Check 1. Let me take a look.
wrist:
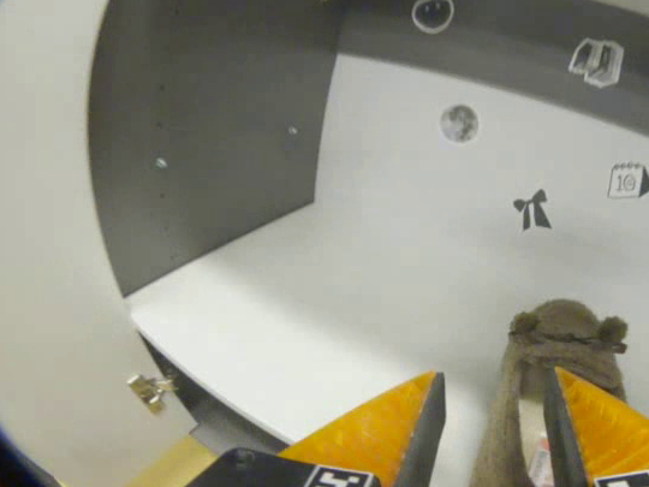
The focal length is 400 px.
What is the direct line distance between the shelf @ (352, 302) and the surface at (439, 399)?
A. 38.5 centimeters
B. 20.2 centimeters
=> B.
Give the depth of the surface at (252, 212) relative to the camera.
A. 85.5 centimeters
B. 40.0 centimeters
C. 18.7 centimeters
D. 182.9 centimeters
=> B.
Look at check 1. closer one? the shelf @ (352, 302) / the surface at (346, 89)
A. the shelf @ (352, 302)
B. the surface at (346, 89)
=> A.
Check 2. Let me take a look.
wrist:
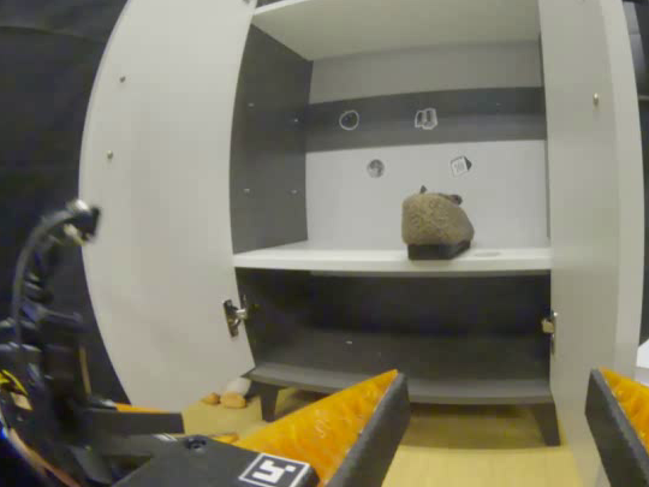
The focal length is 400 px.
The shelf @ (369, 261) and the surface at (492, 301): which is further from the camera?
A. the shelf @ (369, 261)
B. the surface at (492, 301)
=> B.
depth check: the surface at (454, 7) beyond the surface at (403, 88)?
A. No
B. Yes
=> A.
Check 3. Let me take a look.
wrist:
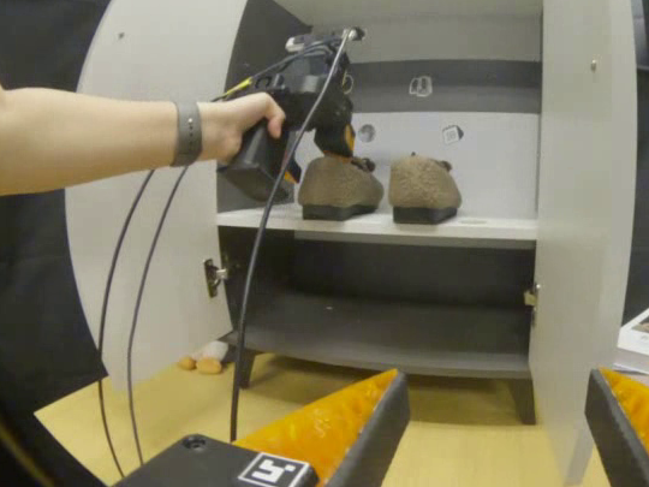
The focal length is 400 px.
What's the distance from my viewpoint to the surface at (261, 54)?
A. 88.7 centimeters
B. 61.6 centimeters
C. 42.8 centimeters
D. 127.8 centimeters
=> B.
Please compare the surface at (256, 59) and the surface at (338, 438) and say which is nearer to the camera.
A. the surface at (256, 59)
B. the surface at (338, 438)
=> B.
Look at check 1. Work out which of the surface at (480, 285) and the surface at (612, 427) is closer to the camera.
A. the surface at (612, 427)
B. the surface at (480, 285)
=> A.
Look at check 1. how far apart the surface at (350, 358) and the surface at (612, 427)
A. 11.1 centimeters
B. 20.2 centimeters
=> B.
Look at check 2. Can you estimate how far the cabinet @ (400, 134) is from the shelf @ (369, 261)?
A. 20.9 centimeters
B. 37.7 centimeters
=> B.
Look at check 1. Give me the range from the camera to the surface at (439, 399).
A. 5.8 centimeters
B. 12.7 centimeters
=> B.
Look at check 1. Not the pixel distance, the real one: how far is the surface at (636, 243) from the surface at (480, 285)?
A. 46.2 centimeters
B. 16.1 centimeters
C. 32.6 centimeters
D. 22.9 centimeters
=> B.
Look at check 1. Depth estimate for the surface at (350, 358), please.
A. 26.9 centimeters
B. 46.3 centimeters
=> A.
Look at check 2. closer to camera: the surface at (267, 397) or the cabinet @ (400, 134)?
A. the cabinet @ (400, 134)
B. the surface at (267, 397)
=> B.
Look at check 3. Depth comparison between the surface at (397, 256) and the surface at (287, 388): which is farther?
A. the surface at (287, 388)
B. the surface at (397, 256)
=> B.
